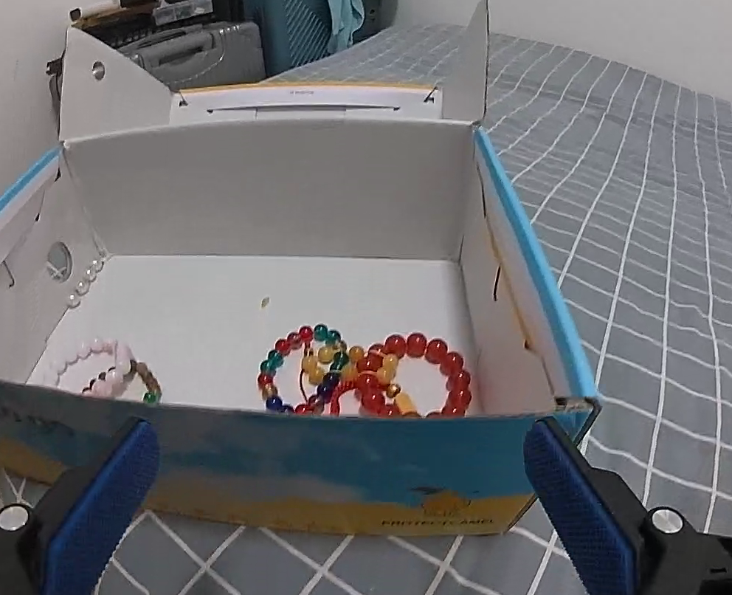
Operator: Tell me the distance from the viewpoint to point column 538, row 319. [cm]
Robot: 18 centimetres
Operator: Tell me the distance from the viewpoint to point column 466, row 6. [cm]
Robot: 108 centimetres
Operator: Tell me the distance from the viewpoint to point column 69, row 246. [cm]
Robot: 33 centimetres
